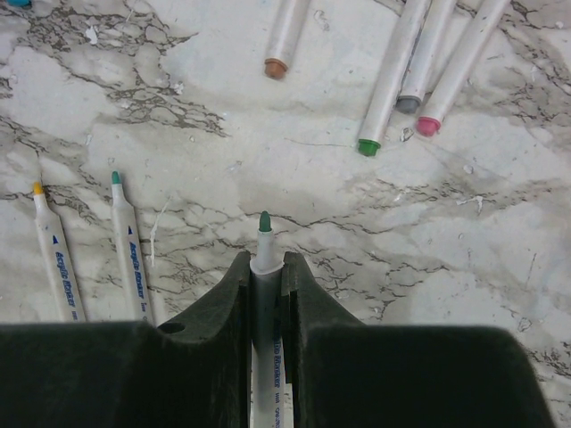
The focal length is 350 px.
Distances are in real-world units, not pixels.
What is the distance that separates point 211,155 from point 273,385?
127 millimetres

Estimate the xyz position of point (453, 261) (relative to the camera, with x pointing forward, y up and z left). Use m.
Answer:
(0.207, -0.027, -0.099)

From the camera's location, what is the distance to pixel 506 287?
20.9cm

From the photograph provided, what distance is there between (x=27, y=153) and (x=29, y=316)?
9.6 centimetres

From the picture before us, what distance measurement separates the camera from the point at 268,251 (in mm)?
128

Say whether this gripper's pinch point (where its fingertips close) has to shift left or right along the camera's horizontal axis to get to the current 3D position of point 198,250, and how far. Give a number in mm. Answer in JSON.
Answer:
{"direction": "left", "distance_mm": 45}

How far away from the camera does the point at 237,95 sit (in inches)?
7.75

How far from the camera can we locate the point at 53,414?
0.03 meters

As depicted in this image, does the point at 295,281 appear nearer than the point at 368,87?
Yes

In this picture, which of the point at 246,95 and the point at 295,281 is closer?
the point at 295,281

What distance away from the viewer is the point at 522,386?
31 mm

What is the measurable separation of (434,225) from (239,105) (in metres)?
0.13

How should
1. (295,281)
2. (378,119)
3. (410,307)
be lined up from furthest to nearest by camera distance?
(410,307)
(378,119)
(295,281)

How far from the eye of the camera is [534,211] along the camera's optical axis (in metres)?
0.20

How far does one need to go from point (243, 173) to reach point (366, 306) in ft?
0.35

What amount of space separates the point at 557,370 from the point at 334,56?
23.2 centimetres

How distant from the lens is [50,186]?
20.1 centimetres

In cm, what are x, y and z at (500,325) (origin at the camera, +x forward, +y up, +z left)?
(21.1, -6.7, -13.0)

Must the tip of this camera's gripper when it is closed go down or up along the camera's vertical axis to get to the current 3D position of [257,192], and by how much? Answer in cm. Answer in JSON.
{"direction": "up", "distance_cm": 3.2}

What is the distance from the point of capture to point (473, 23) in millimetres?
188

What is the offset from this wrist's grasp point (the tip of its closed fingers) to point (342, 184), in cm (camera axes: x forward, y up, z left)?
(5.3, 3.6, -3.8)

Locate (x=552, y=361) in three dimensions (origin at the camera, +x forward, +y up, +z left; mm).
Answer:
(213, -90, -163)

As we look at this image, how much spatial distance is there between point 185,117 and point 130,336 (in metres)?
0.18

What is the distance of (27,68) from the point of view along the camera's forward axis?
19.4cm

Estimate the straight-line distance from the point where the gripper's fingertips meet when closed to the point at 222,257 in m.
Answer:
0.07

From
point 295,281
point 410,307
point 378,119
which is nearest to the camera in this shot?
point 295,281
